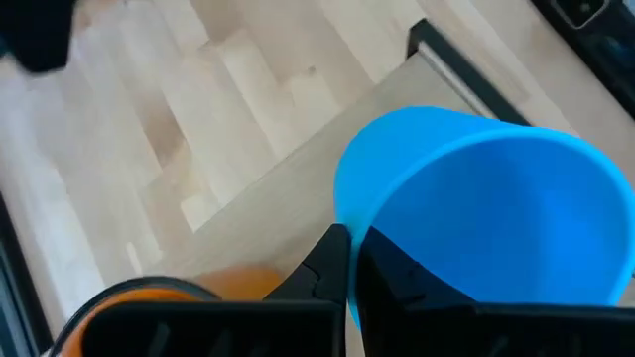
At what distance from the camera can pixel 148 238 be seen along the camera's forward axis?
0.395 meters

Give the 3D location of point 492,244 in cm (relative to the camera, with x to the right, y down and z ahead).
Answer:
(7.7, 2.8, 14.2)

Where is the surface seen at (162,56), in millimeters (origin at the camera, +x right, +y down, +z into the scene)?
(-216, -172, 435)

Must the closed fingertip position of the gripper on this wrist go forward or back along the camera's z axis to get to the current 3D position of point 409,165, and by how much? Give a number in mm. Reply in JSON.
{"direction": "back", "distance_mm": 24}

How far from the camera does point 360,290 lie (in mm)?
85

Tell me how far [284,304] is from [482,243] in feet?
0.445

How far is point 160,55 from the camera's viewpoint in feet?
1.430

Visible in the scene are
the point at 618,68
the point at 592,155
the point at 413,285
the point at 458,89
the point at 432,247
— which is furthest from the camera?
the point at 618,68

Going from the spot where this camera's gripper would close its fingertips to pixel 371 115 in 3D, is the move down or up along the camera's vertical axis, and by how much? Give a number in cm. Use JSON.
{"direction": "up", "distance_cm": 6.3}

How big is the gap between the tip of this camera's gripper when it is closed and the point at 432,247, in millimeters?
62

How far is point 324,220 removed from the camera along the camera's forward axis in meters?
0.221

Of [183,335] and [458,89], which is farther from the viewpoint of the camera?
[458,89]

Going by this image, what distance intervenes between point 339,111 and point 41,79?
454mm

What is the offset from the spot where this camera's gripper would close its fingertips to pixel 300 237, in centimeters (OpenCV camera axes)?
(-2.4, 1.9, 11.4)

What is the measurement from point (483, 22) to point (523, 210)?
298mm

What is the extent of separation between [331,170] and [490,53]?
0.805 feet

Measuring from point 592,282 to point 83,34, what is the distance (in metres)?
0.620

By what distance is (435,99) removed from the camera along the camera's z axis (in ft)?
0.659

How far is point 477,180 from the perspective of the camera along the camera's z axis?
0.474 ft

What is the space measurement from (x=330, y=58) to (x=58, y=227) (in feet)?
1.395

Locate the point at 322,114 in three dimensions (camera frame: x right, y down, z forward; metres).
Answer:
(0.003, -0.078, 0.373)

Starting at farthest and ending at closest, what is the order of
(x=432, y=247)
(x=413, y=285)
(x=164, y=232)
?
(x=164, y=232)
(x=432, y=247)
(x=413, y=285)

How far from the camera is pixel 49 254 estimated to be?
1.396ft

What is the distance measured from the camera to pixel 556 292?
116mm

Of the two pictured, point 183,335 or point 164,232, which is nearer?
point 183,335

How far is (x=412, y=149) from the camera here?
0.317 feet
